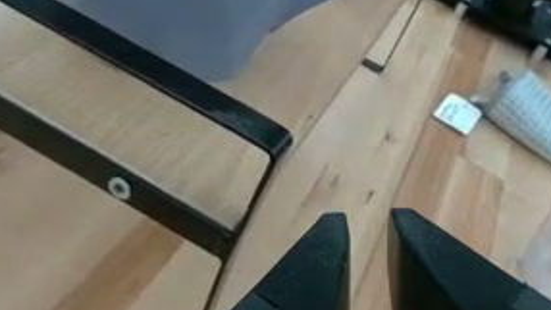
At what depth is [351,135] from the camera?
505mm

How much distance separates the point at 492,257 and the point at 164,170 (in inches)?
13.30

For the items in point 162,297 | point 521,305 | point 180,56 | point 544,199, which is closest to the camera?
point 521,305

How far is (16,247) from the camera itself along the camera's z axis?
32.7 cm

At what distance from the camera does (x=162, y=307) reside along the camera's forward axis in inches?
13.08

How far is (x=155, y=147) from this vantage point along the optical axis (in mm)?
191

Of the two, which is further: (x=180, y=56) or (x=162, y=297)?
(x=162, y=297)

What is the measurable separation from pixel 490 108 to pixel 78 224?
41.9cm

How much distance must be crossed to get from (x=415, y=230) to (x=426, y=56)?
594 mm

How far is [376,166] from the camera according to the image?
0.487 m

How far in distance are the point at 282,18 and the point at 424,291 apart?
164mm

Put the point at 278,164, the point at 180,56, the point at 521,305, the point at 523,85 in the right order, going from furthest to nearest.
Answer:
the point at 523,85, the point at 180,56, the point at 278,164, the point at 521,305

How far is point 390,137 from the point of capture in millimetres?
523

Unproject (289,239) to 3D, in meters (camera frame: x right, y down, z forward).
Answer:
(0.010, 0.054, 0.403)

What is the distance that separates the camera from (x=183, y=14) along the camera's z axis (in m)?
0.196

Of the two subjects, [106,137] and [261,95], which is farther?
[261,95]

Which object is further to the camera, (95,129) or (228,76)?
(228,76)

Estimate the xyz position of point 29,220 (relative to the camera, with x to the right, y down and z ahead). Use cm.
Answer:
(-13.0, 3.5, 34.1)

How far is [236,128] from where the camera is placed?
0.157m

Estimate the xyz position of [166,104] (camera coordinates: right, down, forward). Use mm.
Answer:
(-35, -17, 207)

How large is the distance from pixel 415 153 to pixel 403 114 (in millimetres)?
52

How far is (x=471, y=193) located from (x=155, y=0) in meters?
0.377

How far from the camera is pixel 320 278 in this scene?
0.078 metres
